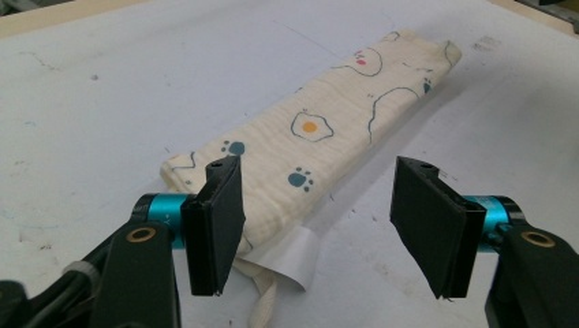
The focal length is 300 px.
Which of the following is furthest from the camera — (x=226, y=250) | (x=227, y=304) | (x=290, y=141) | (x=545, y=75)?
(x=545, y=75)

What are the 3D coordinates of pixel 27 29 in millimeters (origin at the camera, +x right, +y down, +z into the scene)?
(-239, -123, 269)

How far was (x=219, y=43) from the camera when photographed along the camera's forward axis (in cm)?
29.2

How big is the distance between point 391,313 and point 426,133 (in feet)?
0.500

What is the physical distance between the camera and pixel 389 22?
1.207 feet

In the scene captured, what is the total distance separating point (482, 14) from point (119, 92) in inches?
18.91

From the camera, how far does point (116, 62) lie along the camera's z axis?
0.835 feet

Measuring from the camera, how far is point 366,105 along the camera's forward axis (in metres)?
0.226

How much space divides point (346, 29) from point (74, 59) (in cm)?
27.4

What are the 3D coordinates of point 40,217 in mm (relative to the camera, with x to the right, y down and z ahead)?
(-140, 30, 164)

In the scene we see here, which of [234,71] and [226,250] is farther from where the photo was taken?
[234,71]

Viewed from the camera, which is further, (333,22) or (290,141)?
(333,22)

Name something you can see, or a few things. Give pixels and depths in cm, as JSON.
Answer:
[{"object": "white tag", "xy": [291, 254], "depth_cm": 15.7}]

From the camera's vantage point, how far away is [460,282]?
70 mm

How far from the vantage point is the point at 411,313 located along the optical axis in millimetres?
159

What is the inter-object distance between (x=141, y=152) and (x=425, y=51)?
274mm

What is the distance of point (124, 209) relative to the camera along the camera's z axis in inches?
6.84

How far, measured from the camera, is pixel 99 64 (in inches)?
9.84
